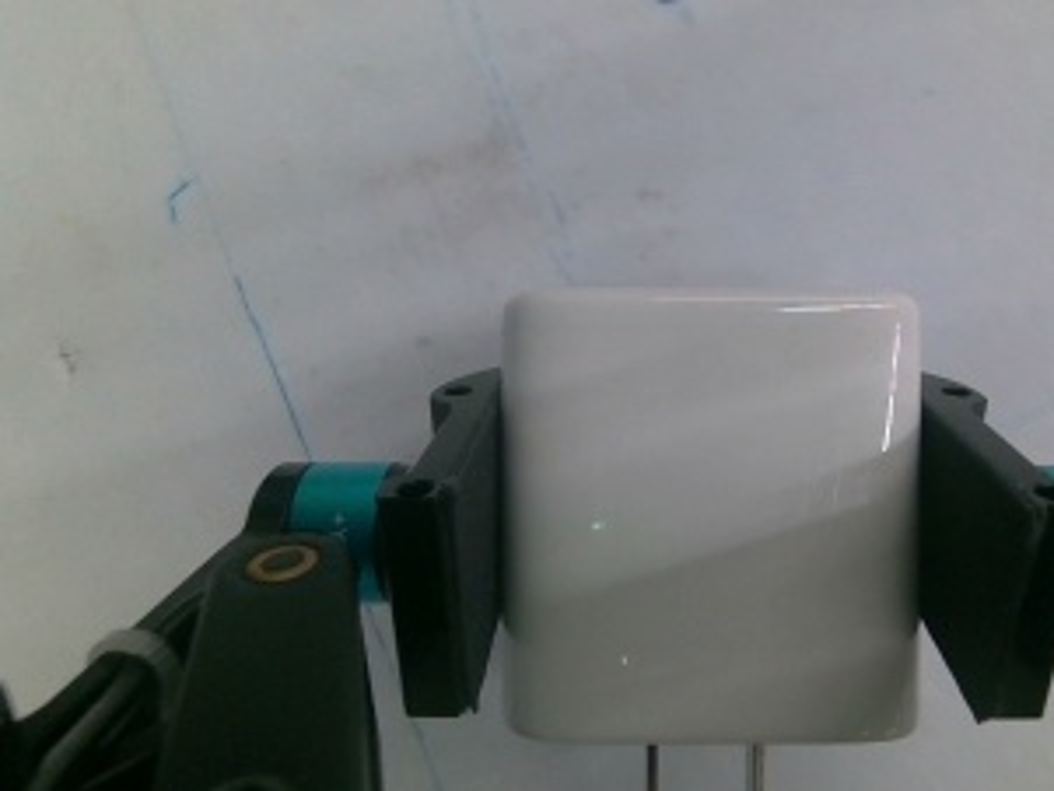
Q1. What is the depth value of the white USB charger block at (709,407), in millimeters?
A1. 85 millimeters

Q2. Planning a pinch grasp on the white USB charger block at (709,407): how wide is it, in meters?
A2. 0.046 meters

